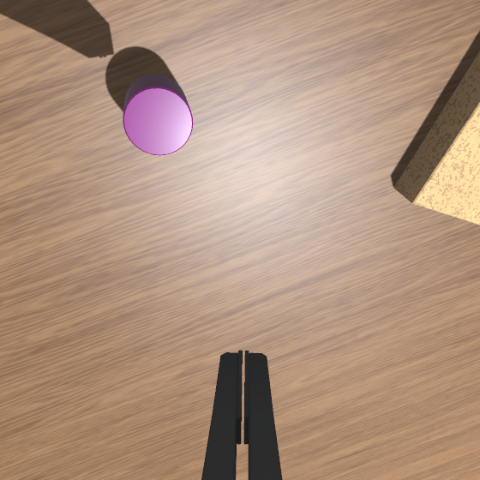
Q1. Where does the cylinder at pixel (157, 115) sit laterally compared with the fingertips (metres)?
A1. left 0.040 metres

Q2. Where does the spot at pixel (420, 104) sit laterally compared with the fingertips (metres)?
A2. right 0.101 metres

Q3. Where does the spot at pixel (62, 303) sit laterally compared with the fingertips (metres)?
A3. left 0.119 metres

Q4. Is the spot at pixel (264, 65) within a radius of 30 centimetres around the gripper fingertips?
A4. yes

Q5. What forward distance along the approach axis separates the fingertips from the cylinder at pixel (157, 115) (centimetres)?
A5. 10.5 centimetres

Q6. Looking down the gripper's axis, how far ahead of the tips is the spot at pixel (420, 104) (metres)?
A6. 0.166 metres

